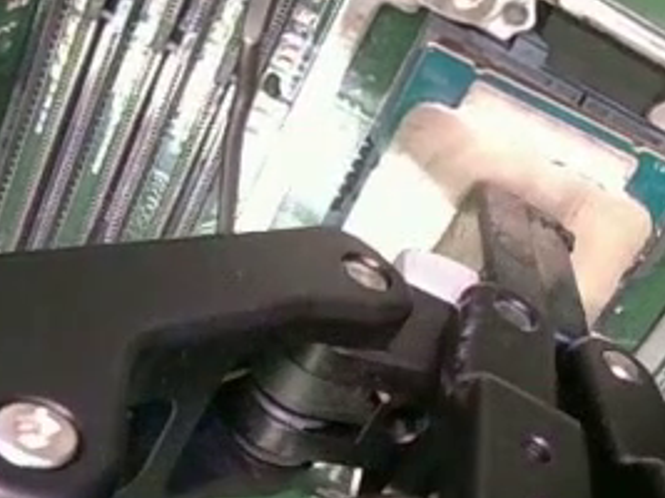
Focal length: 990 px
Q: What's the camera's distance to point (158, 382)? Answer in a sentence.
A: I'd estimate 93 mm.
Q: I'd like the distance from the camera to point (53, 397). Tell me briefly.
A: Roughly 77 mm.
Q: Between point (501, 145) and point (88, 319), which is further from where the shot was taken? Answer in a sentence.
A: I'd go with point (501, 145).
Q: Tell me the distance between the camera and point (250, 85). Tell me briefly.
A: Approximately 156 mm.
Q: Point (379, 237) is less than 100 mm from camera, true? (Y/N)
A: N.
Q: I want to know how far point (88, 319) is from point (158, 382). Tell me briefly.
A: About 10 mm apart.
